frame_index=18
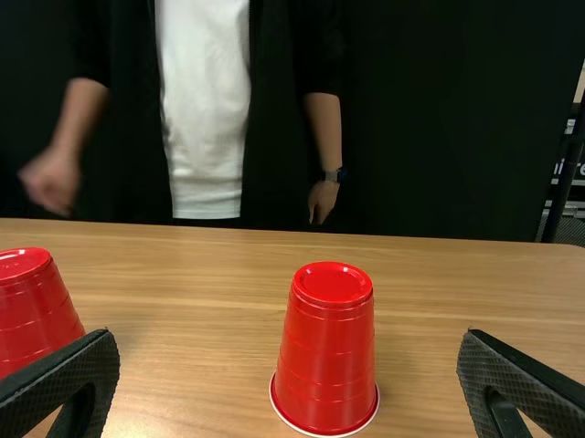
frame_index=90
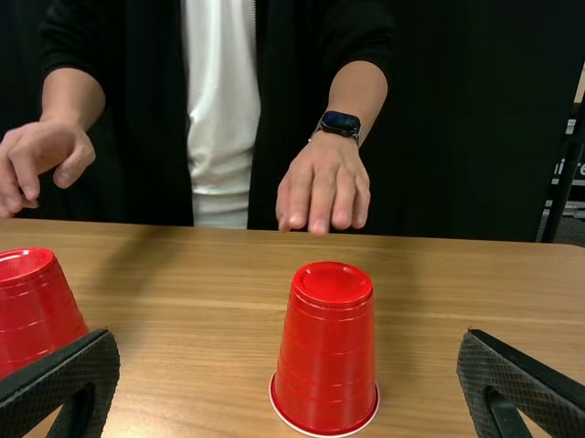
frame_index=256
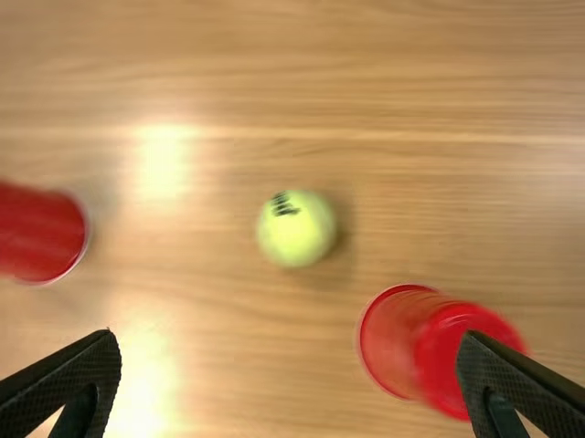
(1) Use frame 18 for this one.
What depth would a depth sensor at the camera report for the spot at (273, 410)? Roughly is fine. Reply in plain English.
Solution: Seen from the camera, the spot at (273, 410) lies at a depth of 299 millimetres.
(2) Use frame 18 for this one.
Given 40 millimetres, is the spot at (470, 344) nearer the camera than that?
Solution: No.
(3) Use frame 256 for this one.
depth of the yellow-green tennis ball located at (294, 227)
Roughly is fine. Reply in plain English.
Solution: The camera sees the yellow-green tennis ball located at (294, 227) at a depth of 269 millimetres.
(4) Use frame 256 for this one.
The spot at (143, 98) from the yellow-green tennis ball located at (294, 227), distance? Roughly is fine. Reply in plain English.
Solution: The direct distance between the spot at (143, 98) and the yellow-green tennis ball located at (294, 227) works out to 233 millimetres.
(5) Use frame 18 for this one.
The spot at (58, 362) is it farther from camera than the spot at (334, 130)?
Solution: No.
